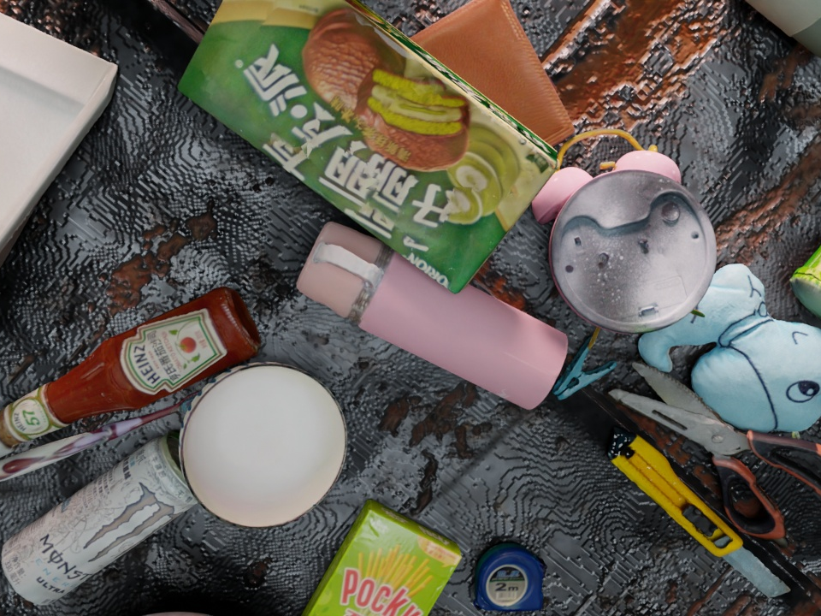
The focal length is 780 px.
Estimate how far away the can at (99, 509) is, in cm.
58.0
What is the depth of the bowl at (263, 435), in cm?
57.2
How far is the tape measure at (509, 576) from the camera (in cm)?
63.6
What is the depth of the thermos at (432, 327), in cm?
57.0
